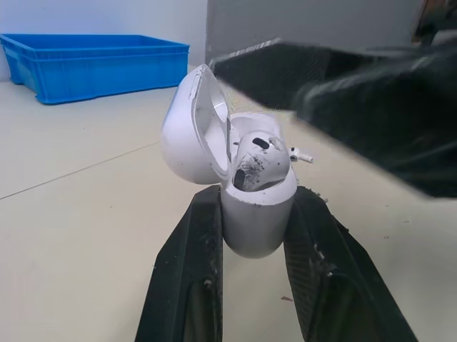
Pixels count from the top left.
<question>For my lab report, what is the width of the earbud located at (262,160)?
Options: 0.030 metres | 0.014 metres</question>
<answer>0.014 metres</answer>
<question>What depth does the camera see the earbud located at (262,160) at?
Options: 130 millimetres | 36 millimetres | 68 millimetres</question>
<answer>68 millimetres</answer>
